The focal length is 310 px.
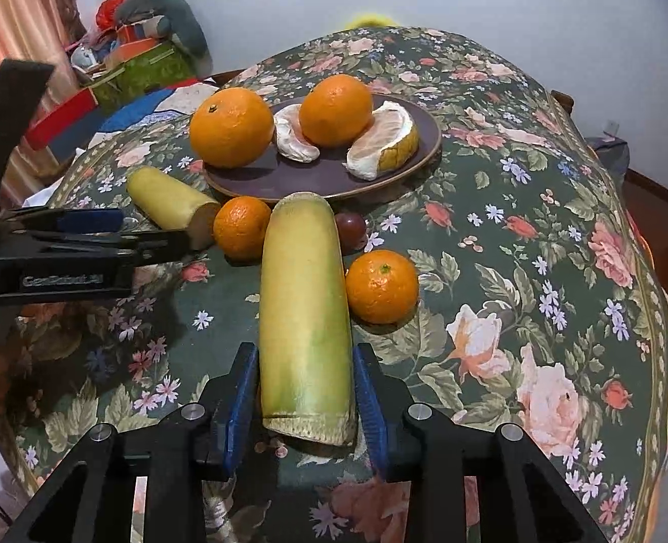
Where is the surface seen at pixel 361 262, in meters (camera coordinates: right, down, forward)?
(0.012, -0.004, 0.138)

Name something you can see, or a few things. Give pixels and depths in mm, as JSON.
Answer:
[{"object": "long yellow-green fruit", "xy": [305, 305], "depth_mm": 112}, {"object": "round table", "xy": [540, 245], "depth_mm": 167}, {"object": "dark grape", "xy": [352, 228], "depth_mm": 162}]

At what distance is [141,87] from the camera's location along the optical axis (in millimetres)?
1107

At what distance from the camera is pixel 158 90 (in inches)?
35.51

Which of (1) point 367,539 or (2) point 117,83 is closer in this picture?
(1) point 367,539

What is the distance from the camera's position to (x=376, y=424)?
76 millimetres

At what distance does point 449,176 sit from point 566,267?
102mm

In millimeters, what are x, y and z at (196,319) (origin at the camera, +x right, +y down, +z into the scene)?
(-69, 25, 147)

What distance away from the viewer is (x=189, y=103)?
81.2 cm

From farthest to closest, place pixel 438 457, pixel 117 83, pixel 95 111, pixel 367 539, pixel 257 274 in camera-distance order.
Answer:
pixel 117 83
pixel 95 111
pixel 257 274
pixel 367 539
pixel 438 457

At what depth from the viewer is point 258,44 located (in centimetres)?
124.9

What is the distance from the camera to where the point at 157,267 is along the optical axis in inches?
7.05

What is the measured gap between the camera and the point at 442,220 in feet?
0.582

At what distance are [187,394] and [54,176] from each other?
1.115 meters

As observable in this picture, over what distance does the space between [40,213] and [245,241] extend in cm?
14.4

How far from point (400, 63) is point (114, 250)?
519 mm

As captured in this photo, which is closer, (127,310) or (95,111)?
(127,310)

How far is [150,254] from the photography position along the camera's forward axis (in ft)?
0.466
